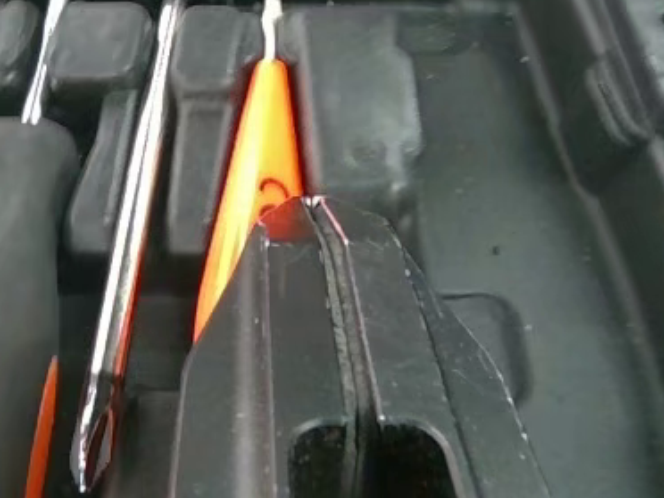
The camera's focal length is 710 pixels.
depth of the spot at 249,375
Round it. Answer: 6 centimetres
depth of the slim orange screwdriver at 250,170
Round it. Answer: 11 centimetres
depth of the spot at 477,284
Round it. Answer: 12 centimetres
depth of the spot at 659,411
Round it. Answer: 11 centimetres
